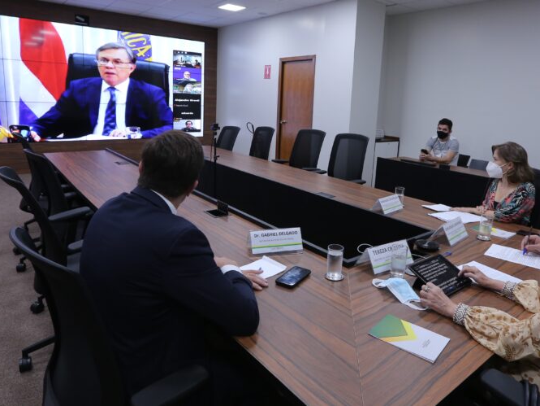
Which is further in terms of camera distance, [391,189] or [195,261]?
[391,189]

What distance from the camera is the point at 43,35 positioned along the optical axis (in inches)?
268

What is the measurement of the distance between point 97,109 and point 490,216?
693 cm

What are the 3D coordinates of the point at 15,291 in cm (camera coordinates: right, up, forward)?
(-172, -60, 300)

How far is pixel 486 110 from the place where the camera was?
5.54 metres

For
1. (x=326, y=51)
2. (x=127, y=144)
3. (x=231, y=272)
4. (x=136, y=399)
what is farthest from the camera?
(x=127, y=144)

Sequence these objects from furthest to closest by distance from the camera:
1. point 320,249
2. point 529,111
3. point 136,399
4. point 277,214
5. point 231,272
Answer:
point 529,111 → point 277,214 → point 320,249 → point 231,272 → point 136,399

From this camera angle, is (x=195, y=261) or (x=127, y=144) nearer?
(x=195, y=261)

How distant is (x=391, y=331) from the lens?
4.05ft

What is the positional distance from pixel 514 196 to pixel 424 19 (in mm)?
4689

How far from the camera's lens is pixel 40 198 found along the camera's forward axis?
11.3 ft

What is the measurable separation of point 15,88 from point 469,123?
673 cm

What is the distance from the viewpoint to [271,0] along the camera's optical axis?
5907mm

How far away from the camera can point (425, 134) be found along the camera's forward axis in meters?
6.32

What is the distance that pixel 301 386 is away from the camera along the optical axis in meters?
1.00

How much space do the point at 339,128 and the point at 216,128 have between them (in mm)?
3124

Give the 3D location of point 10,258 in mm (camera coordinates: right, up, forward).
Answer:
(-2085, -446, 3583)

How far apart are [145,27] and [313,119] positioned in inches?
141

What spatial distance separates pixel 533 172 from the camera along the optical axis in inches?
98.8

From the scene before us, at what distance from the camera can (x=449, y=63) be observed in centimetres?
591

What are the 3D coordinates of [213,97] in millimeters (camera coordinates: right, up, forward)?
(-1109, 2117, 8651)

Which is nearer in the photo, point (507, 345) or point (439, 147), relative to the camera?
point (507, 345)

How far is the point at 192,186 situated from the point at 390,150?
19.0ft
